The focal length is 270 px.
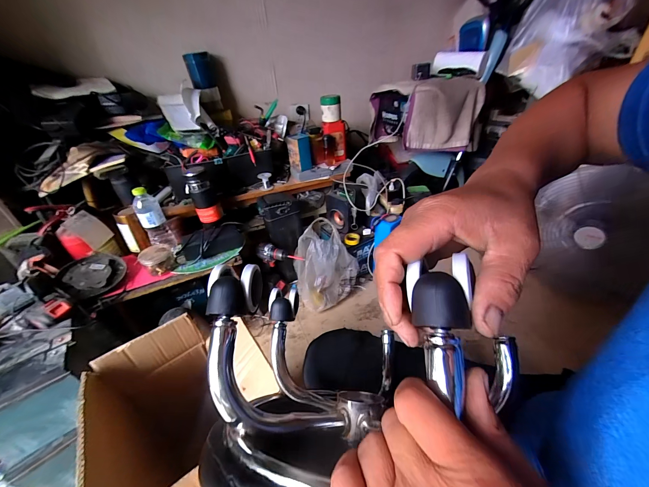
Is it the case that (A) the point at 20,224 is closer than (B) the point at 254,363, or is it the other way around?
(B) the point at 254,363

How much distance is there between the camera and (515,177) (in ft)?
0.71

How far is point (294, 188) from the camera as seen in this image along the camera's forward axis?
42.88 inches

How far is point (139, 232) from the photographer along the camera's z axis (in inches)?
34.23

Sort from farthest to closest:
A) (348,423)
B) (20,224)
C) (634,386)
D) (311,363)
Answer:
(20,224) > (311,363) > (348,423) > (634,386)

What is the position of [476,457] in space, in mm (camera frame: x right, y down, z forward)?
(70, 99, 126)

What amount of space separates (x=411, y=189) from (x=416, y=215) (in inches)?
42.15

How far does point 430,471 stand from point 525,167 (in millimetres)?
230

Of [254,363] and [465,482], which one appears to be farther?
[254,363]

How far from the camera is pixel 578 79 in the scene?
0.31 metres

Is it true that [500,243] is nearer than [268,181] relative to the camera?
Yes

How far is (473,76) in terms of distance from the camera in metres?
1.06

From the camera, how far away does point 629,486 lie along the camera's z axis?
6.84 inches

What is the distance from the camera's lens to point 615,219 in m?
0.84

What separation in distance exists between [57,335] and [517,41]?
1.65 meters

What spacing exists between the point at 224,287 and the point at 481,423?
0.678 feet

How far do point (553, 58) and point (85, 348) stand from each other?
1.75 meters

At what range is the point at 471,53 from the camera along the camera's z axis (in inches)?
42.84

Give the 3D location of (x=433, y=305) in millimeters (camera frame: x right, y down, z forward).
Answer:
(65, 38, 165)

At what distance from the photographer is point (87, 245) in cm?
84.8

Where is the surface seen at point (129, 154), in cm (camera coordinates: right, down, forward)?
(-62.5, -28.6, 88.0)

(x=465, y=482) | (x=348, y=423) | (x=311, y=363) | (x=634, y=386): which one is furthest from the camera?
(x=311, y=363)

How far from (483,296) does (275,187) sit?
0.97 m
